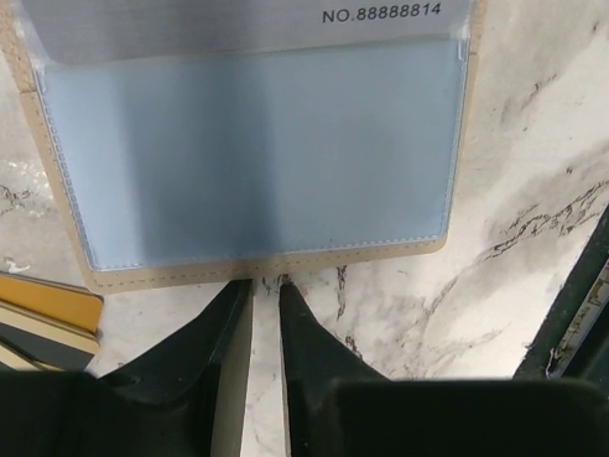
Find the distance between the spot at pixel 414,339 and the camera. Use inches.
7 in
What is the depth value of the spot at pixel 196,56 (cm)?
10 cm
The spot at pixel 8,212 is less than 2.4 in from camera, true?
No
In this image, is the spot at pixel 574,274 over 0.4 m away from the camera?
No
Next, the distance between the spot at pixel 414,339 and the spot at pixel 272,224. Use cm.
8 cm
